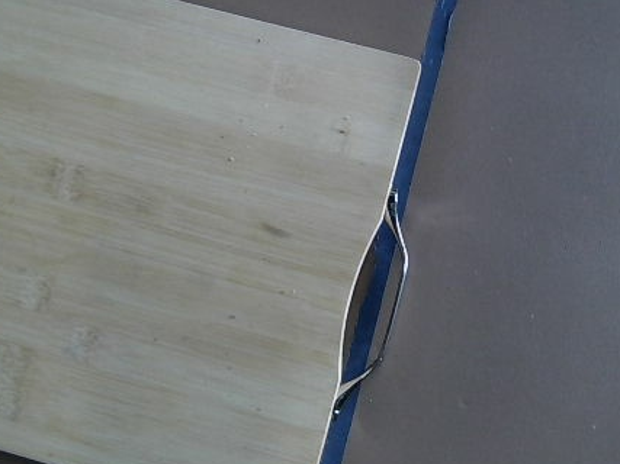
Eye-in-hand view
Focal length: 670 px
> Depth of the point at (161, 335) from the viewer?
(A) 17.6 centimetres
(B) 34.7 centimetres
B
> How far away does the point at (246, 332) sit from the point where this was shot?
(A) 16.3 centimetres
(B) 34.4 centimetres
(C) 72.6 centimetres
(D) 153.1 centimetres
B
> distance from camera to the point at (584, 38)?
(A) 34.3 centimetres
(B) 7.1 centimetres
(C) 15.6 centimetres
A
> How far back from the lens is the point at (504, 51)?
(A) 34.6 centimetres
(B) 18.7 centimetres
A
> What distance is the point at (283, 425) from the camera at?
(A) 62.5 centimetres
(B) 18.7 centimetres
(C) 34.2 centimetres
C
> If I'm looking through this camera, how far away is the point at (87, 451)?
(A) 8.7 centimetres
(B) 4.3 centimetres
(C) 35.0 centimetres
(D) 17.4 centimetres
C
